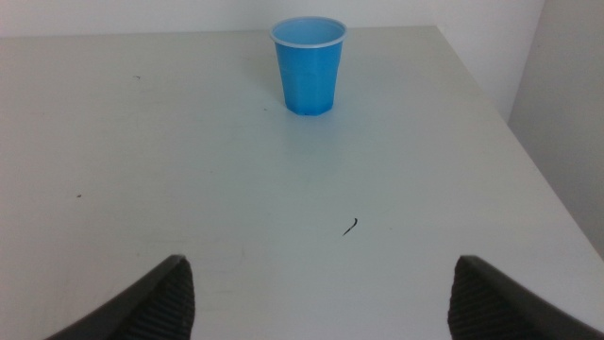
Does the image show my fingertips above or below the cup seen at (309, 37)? The fingertips appear below the cup seen at (309, 37) in the image.
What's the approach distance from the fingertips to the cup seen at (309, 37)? 34.0cm in the pointing direction.
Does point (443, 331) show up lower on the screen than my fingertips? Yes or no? Yes.
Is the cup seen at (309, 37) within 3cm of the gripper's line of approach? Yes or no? no
